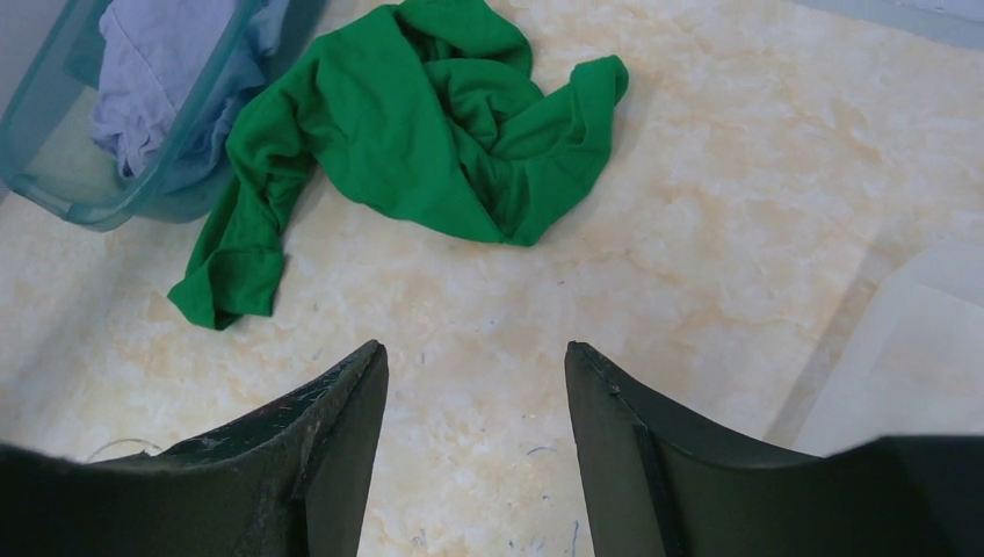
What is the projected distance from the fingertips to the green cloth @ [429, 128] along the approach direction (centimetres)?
22 cm
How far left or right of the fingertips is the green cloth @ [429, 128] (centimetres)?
left 4 cm
